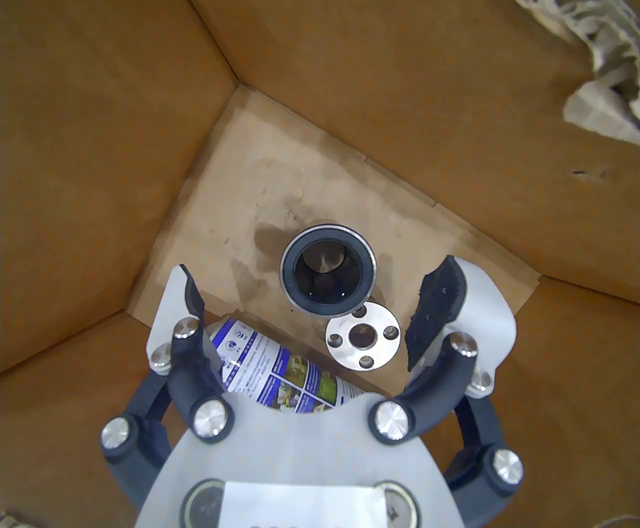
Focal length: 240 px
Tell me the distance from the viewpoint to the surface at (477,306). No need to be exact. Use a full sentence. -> From the look of it, the surface at (477,306) is 0.07 m from the camera.
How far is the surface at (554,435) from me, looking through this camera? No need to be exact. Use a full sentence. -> The distance from the camera to the surface at (554,435) comes out to 0.12 m.
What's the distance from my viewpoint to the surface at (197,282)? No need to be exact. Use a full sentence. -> The estimated depth of the surface at (197,282) from the camera is 0.20 m.
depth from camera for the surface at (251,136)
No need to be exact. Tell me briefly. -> The depth of the surface at (251,136) is 0.18 m.
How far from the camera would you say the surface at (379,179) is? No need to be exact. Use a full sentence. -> The picture puts the surface at (379,179) at a depth of 0.18 m.
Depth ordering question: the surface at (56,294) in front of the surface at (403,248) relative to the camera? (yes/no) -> yes
